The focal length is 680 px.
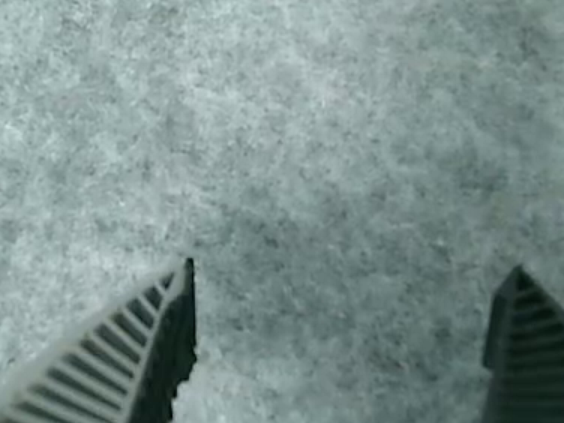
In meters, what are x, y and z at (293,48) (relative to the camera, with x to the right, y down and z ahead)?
(0.003, -0.036, 0.148)

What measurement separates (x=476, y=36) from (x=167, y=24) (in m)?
0.068

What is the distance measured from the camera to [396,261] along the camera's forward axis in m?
0.148

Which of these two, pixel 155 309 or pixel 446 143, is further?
pixel 446 143

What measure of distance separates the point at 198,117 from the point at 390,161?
1.69 inches

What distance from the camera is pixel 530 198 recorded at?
0.150 m

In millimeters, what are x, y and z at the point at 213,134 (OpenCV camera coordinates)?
(-15, -17, 146)

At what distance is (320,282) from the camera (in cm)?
14.7

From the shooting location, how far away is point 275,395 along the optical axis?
5.75 inches

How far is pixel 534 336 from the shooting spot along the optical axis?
0.104 m

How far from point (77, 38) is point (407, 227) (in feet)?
0.273

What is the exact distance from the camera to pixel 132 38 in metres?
0.146

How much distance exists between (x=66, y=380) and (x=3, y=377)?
0.194ft

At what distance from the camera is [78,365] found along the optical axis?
0.096 m

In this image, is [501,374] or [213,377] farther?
[213,377]

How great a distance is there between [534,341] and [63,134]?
0.100m

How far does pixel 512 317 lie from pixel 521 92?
6.2 cm

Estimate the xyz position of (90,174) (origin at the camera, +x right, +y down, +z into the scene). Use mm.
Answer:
(-41, -8, 145)

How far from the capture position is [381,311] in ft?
0.485

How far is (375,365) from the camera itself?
0.484ft
